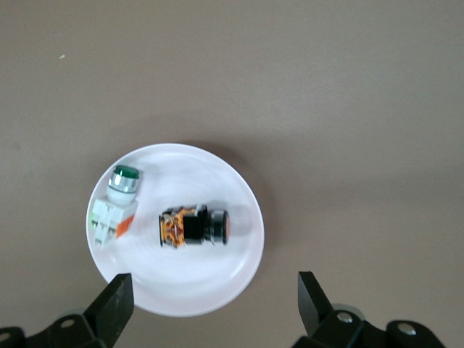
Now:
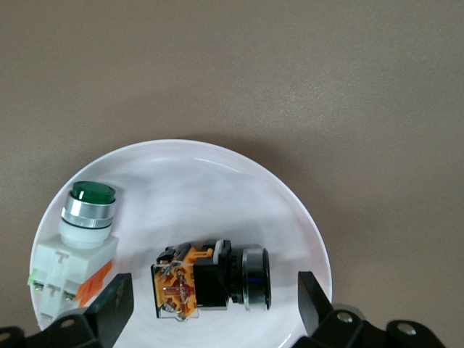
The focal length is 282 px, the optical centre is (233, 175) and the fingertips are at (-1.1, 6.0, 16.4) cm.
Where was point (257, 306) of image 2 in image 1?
[218, 243]
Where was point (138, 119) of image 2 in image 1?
[154, 130]
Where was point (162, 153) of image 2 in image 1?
[167, 151]
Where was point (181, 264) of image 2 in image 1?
[176, 215]
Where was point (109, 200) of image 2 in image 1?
[135, 177]
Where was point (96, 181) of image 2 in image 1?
[128, 166]
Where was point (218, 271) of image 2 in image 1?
[197, 220]
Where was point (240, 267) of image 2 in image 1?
[209, 220]
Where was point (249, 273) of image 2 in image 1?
[214, 224]
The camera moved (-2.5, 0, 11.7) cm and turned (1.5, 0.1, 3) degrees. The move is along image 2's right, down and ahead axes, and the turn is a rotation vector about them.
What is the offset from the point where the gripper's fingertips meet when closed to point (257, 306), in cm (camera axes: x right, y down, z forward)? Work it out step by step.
Match in image 1: (218, 243)
Lens distortion: small
Without the rotation = (218, 243) rotated by (-1.5, -0.1, -3) degrees = (221, 252)
Shift in y = 252 - 306 = -54 px
Pixels from centre = 252 - 175 = 77 px
Depth = (focal length × move down - pixels from centre × move ahead) / shift = (282 × 0 - 77 × 11.7) / (-54) = (0 - 900.9) / (-54) = -900.9 / (-54) = 16.7 cm
Right of the camera = (x - centre x) × depth / focal length = (257 - 233) × 16.7 / 282 = 1.4 cm
Down from the camera = (y - centre y) × depth / focal length = (306 - 175) × 16.7 / 282 = 7.8 cm
From the fingertips = (right, down, depth) - fingertips = (1.4, 7.8, 16.7) - (-1.1, 6.0, 16.4) = (2.5, 1.8, 0.3) cm
Is that point where the fingertips would close? no
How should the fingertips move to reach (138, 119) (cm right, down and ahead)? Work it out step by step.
Match in image 1: (154, 130)
Lens distortion: small
Without the rotation = (154, 130) rotated by (-1.5, -0.1, -3) degrees = (152, 142)
Shift in y = 142 - 119 = 23 px
Pixels from centre = 142 - 175 = -33 px
Depth = (focal length × move down - pixels from centre × move ahead) / shift = (282 × 0 - (-33) × 11.7) / 23 = (0 - (-386.1)) / 23 = 386.1 / 23 = 16.8 cm
Right of the camera = (x - centre x) × depth / focal length = (138 - 233) × 16.8 / 282 = -5.7 cm
Down from the camera = (y - centre y) × depth / focal length = (119 - 175) × 16.8 / 282 = -3.3 cm
From the fingertips = (right, down, depth) - fingertips = (-5.7, -3.3, 16.8) - (-1.1, 6.0, 16.4) = (-4.6, -9.3, 0.4) cm
Is that point where the fingertips would close? no
